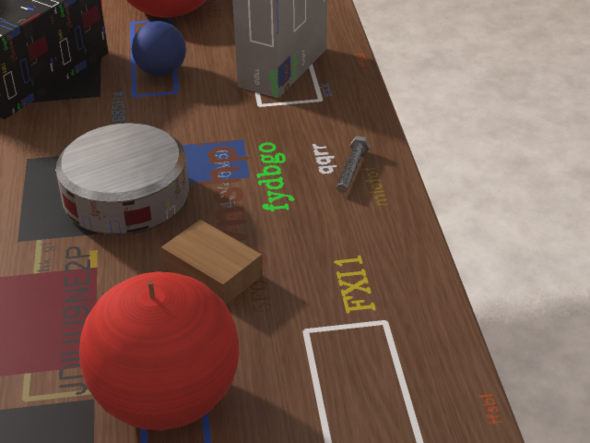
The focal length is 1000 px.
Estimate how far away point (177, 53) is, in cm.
77.6
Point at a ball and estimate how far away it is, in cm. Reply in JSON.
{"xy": [159, 48], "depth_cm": 76.8}
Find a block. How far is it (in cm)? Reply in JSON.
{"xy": [213, 259], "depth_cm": 60.4}
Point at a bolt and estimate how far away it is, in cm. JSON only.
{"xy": [352, 162], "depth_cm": 69.1}
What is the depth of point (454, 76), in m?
2.14
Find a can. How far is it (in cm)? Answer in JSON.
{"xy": [123, 178], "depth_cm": 63.8}
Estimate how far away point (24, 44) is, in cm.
74.3
